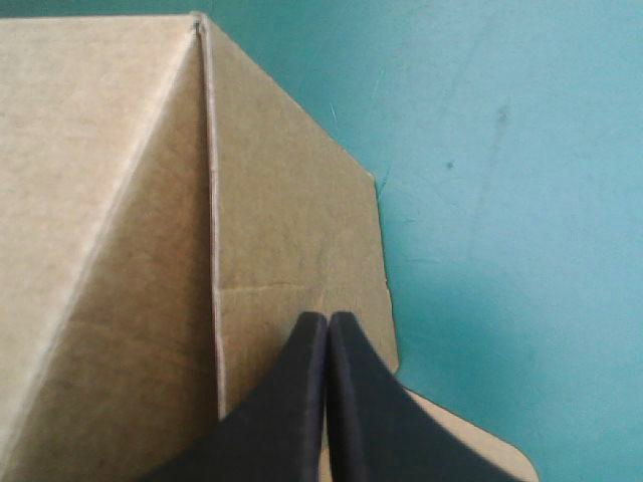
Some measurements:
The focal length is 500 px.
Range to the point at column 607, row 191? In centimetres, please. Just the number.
25.1

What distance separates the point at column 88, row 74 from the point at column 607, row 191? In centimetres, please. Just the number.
24.3

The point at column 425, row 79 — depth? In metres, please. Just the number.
0.283

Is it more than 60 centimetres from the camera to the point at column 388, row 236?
No

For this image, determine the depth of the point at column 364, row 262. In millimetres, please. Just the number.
226

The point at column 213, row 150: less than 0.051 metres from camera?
No

